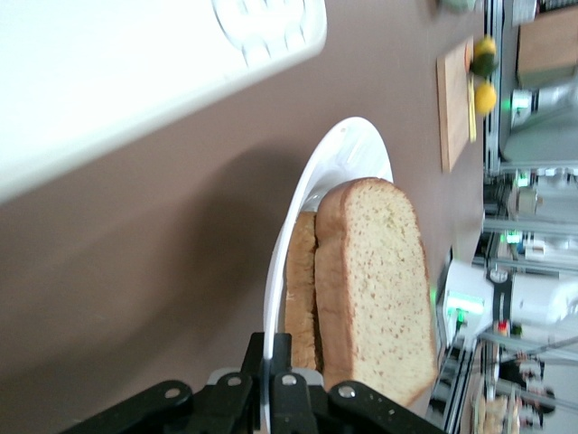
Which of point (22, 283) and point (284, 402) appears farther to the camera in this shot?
point (22, 283)

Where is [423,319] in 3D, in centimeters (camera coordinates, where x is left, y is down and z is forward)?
(-8.5, 6.4, 22.6)

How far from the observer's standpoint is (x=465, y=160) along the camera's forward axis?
1015mm

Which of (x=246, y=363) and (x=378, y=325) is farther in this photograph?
(x=378, y=325)

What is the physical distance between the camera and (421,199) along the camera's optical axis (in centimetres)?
65.5

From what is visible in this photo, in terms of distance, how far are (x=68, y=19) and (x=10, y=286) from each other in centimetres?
12.1

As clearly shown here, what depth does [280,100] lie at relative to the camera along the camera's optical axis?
290mm

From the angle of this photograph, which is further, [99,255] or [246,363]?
[99,255]

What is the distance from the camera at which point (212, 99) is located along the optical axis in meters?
0.230

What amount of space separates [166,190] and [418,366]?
0.605 feet

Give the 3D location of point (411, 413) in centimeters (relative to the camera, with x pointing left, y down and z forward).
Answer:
(-3.4, 5.5, 9.9)

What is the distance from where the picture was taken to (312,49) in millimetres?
320

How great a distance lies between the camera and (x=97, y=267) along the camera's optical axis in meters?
0.176

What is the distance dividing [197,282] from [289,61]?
194 millimetres

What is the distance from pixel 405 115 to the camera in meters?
0.555

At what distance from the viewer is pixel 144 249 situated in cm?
19.6

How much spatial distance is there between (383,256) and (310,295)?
0.051m
